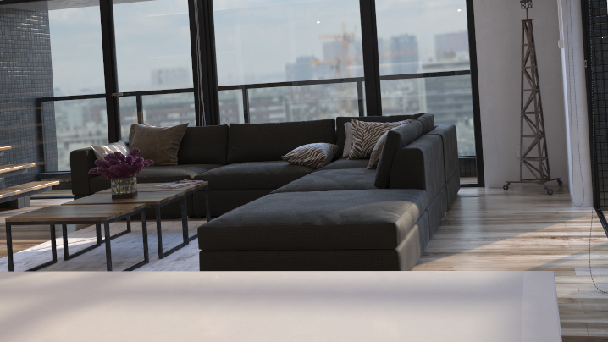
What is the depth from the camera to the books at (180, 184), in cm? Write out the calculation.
Edges: (156, 187), (204, 180)
True size across the line of sight ≈ 33.4 cm
Apparent size = sqrt((204 - 156)^2 + (187 - 180)^2) = 49 px
Focal length ≈ 750 px
Depth = focal length * true size / apparent size = 750 * 33.4 / 49 = 511.2 cm
